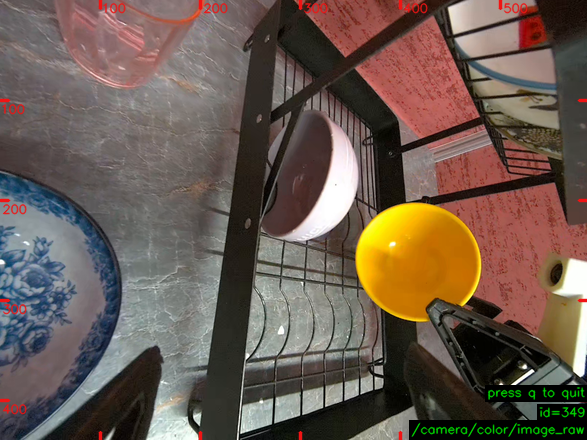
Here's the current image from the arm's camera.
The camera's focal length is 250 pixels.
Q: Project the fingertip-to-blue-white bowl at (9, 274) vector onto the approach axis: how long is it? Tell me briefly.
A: 55 millimetres more.
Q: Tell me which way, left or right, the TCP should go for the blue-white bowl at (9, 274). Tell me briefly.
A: The blue-white bowl at (9, 274)? left.
